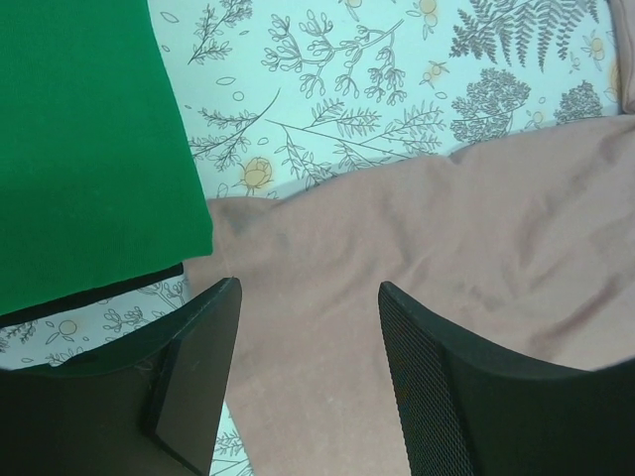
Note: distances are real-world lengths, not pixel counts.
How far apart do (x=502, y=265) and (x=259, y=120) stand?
0.215 m

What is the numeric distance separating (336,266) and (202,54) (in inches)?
6.15

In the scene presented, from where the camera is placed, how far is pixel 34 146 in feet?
0.472

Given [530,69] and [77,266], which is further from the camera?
[530,69]

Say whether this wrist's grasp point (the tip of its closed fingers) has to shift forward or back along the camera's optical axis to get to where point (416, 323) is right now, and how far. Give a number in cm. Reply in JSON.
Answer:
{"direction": "back", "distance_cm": 5.1}

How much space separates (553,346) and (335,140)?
256 mm

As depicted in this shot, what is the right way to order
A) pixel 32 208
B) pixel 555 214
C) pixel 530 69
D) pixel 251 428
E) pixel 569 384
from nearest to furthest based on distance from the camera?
1. pixel 569 384
2. pixel 32 208
3. pixel 251 428
4. pixel 530 69
5. pixel 555 214

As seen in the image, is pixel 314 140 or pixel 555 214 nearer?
pixel 314 140

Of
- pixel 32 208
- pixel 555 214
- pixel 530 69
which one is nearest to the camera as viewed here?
pixel 32 208

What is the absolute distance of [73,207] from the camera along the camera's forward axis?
0.150 meters

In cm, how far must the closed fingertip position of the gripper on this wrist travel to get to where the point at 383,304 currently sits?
3.0

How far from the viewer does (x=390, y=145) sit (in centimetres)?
26.8

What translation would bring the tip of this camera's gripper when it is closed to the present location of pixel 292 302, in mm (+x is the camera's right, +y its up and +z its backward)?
(-10, -23, -110)

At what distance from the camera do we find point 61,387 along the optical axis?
46 mm

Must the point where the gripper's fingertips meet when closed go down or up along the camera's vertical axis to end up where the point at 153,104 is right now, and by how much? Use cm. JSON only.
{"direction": "up", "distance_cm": 7.5}

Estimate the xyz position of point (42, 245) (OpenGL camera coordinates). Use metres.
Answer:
(-0.103, -0.001, -0.149)

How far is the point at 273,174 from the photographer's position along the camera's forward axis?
0.248m

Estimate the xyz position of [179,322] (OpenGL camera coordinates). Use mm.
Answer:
(-33, -21, -98)

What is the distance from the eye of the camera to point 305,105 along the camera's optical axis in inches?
9.79

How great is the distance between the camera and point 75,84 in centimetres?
15.0

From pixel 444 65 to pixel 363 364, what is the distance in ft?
0.722

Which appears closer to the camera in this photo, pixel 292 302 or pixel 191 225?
pixel 191 225

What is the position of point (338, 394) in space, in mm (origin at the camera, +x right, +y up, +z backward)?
(21, -108, -276)

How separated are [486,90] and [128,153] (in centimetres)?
25.2

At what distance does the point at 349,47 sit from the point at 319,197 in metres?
0.100

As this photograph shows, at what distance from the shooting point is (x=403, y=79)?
0.266 m

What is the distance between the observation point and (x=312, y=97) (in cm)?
24.9
